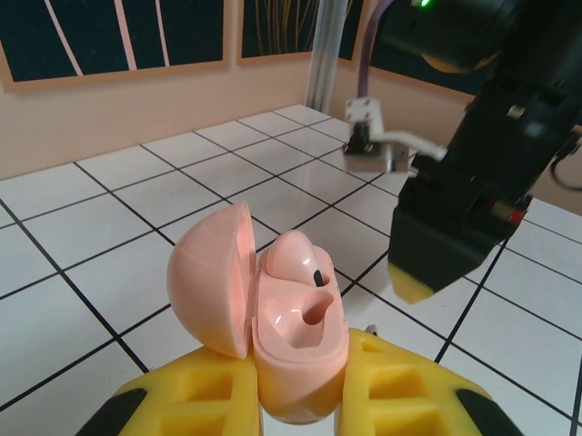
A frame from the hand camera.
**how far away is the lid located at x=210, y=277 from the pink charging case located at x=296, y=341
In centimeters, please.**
2.5 centimeters

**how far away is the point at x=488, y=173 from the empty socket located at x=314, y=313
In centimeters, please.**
17.4 centimeters

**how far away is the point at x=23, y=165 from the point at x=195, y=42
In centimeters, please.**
30.1 centimeters

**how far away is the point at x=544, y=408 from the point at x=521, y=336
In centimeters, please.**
7.1 centimeters

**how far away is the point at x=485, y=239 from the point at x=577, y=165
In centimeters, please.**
52.6 centimeters

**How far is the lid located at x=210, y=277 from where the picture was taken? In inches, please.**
2.7 inches

